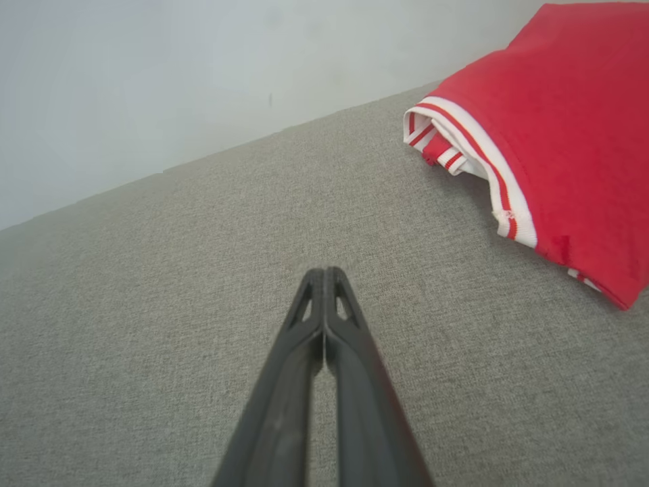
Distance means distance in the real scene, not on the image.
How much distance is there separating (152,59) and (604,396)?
61.2cm

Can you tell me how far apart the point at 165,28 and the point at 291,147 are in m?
0.32

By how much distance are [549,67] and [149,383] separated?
0.26m

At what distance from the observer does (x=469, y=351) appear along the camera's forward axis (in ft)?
0.44

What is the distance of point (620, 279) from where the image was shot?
0.12 metres

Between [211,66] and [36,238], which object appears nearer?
[36,238]

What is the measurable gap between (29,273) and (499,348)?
0.35m

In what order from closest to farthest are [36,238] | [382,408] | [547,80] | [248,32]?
[382,408] → [547,80] → [36,238] → [248,32]

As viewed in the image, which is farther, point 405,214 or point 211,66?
point 211,66

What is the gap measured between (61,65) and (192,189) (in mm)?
383

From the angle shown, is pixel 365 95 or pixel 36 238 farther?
pixel 365 95

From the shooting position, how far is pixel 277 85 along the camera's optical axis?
1.718 ft

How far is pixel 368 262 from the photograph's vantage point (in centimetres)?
18.0

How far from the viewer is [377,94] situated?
52.9cm

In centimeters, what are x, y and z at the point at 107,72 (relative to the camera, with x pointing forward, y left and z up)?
(51.0, 31.8, 25.0)

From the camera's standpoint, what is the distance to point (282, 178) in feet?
0.91

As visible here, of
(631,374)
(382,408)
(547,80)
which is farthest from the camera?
(547,80)

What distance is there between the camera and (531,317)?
0.14 metres

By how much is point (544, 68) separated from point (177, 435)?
0.25 meters

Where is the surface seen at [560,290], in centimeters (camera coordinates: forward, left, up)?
(13.9, -10.3, -2.0)

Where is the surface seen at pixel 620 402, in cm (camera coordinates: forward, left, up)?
(10.6, -10.4, -5.5)

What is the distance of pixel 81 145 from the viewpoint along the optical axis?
57.3cm

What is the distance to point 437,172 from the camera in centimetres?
22.1
